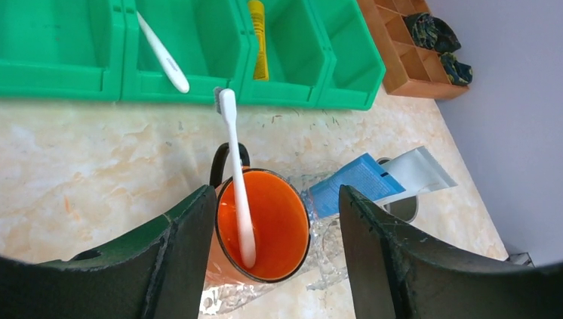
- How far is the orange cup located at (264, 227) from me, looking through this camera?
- 309 mm
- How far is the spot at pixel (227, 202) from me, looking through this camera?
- 258 mm
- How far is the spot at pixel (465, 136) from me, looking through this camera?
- 768 mm
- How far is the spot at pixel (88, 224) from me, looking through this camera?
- 264 mm
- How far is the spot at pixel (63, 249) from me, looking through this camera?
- 248 mm
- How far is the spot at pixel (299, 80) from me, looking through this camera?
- 441 mm
